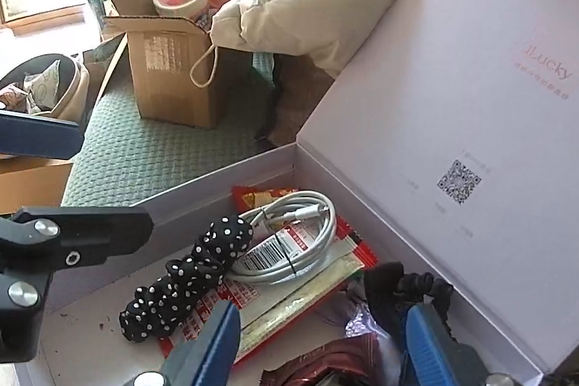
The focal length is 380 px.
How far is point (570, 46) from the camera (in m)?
0.171
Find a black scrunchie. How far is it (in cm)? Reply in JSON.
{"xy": [156, 312], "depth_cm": 19.3}
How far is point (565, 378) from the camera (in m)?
0.198
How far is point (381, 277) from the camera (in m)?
0.204
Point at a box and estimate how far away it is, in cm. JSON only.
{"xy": [163, 46], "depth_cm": 28.6}
